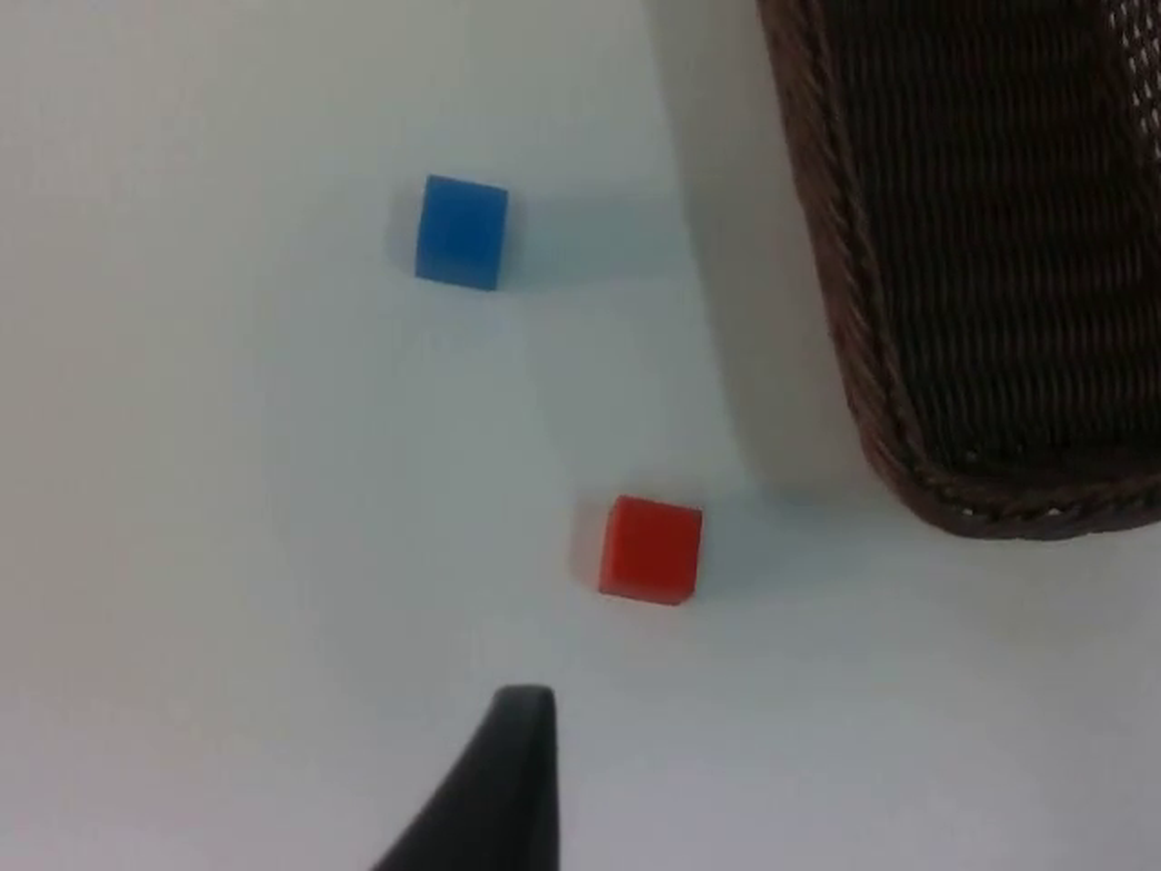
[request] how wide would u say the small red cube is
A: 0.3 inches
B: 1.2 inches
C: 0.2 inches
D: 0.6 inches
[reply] B: 1.2 inches
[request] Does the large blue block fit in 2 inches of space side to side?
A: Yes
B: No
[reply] A: Yes
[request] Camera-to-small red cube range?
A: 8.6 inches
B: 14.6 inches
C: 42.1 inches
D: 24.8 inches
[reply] B: 14.6 inches
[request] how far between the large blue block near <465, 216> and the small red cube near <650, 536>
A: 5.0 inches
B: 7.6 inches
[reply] A: 5.0 inches
